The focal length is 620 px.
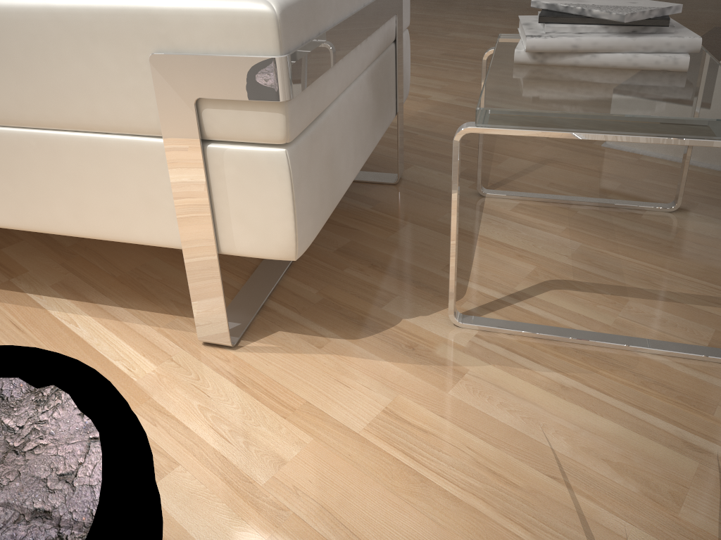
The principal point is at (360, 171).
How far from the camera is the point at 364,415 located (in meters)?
0.90

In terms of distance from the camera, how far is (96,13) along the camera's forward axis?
0.85 m

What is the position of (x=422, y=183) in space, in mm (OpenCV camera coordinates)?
(162, 31, 1619)

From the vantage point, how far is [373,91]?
1292 millimetres

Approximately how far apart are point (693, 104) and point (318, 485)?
29.0 inches

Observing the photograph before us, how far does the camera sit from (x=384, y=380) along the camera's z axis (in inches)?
37.8

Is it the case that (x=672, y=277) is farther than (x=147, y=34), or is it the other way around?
(x=672, y=277)

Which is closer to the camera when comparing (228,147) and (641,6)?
(228,147)

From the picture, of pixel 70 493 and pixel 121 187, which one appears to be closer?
pixel 70 493

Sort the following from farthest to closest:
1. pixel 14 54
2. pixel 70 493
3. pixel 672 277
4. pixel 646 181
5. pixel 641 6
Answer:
pixel 646 181 → pixel 672 277 → pixel 641 6 → pixel 14 54 → pixel 70 493

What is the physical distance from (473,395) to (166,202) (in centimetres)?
55

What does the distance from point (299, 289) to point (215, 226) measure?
308 millimetres

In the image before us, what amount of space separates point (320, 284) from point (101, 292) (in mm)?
431

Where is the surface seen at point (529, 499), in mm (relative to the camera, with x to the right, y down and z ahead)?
(209, 406, 762)

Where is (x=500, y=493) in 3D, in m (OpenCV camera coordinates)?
(0.18, 0.40, 0.77)

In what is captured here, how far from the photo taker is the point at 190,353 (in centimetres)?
103

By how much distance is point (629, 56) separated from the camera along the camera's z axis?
1.06 m

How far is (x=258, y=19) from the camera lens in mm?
792

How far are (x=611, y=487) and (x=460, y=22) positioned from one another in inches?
126

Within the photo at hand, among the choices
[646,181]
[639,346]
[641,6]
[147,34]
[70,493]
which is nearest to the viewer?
[70,493]

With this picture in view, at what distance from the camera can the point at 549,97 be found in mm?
941

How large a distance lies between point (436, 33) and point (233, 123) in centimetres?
270

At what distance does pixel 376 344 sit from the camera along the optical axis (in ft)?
3.40
